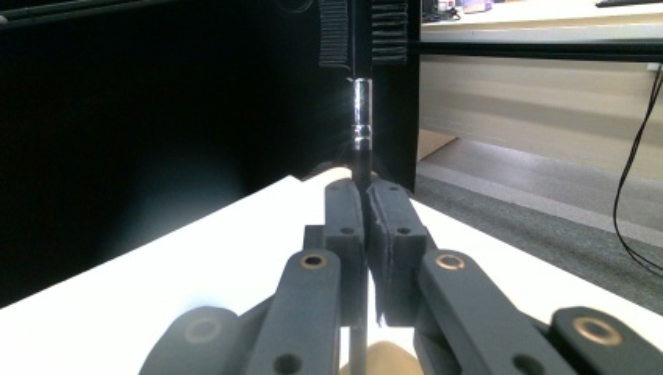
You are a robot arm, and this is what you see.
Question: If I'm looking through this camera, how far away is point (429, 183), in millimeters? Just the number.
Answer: 1668

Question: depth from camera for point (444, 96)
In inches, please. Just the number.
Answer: 58.4

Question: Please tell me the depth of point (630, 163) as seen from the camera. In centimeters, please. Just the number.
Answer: 100.6

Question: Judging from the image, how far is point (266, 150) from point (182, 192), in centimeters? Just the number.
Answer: 33.9

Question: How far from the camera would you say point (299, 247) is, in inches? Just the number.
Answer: 16.5

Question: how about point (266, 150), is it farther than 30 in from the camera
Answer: yes

